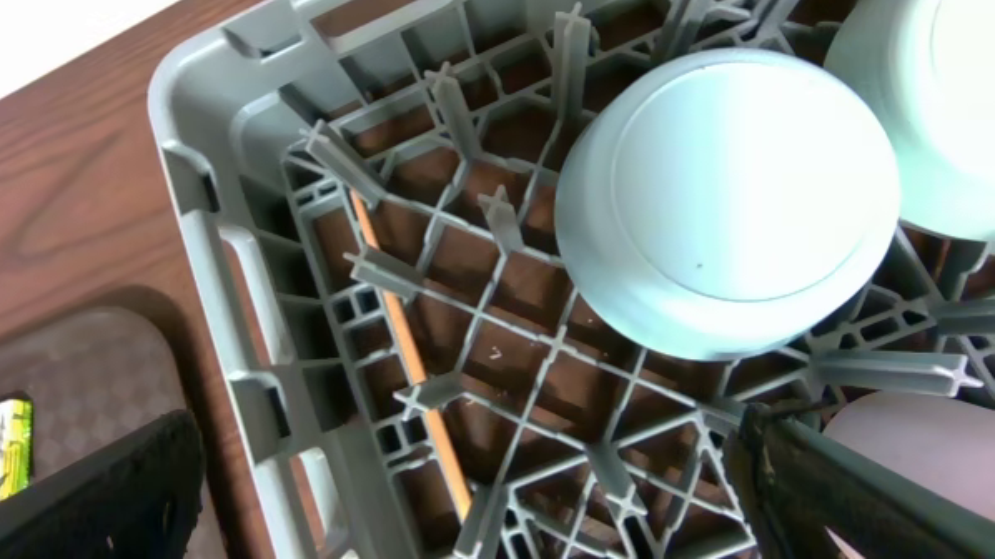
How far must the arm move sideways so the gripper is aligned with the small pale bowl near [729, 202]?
Maybe 8.8 centimeters right.

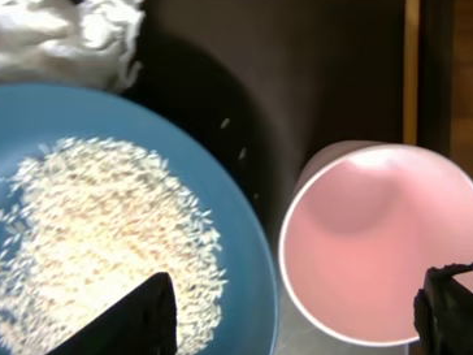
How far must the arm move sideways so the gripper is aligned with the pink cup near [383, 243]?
Maybe 4.7 centimeters right.

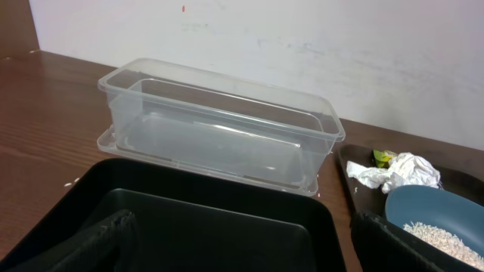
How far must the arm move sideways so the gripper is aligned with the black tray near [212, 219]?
Maybe 3.7 centimeters left.

